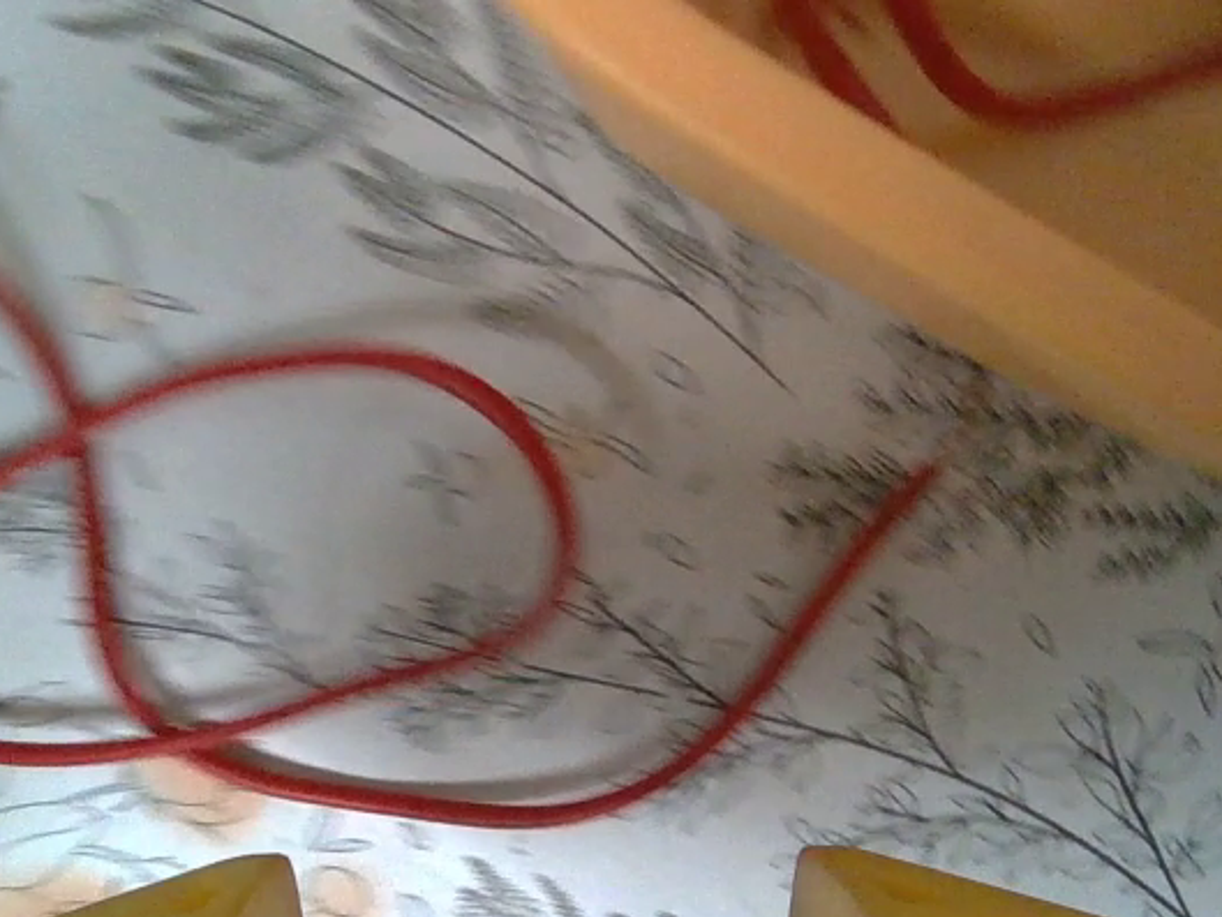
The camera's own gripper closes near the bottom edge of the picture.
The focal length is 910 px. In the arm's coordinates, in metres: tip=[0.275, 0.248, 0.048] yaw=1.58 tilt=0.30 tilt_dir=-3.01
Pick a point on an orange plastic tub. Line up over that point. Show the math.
Orange plastic tub: at (1033, 255)
Spot straight below the gripper: (552, 774)
Offset right in the image ≈ 0.031 m
Offset up in the image ≈ 0.058 m
Image right, in the arm's axes = (cos(yaw), sin(yaw)) = (cos(1.58), sin(1.58)) = (-0.009, 1.000)
Image up, in the arm's axes = (-sin(yaw), cos(yaw)) = (-1.000, -0.009)
Move = offset right × image right + offset up × image up = 0.031 × (-0.009, 1.000) + 0.058 × (-1.000, -0.009) = (-0.058, 0.030) m
New position = tip + move = (0.275, 0.248) + (-0.058, 0.030) = (0.217, 0.278) m
Distance to move = √((-0.058)² + 0.030²) = 0.065 m
Lined up to begin with (within 0.02 m)? 0.065 ≥ 0.02, so no
